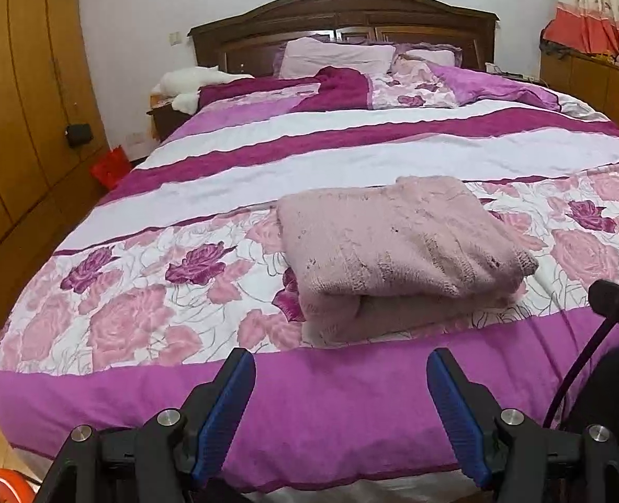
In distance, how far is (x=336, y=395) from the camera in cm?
24.3

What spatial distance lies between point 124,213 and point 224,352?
1.631 feet

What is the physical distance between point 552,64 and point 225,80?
2297 millimetres

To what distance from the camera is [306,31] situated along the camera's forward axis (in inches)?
67.03

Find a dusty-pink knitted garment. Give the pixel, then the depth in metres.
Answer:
[393, 247], 0.252 metres

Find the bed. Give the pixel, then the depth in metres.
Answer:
(288,399), 0.245 metres

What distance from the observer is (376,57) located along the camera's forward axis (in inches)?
63.58

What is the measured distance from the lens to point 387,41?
5.597 ft

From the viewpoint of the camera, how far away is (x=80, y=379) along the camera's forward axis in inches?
10.63

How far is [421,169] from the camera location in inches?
21.26

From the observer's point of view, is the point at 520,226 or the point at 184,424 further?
the point at 520,226

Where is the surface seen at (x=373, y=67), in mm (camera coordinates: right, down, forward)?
(340, -1054, 1598)

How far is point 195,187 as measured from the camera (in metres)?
0.63

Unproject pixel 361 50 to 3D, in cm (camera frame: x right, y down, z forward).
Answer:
(28.2, -120.9, 164.7)

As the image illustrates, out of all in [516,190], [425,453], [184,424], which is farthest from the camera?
[516,190]

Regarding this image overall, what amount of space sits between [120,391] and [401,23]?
89.06 inches

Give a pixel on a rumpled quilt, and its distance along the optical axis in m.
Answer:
[368, 86], 1.116 m

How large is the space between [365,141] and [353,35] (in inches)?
60.45

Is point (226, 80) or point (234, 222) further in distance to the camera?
point (226, 80)

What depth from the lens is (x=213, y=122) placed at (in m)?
1.17
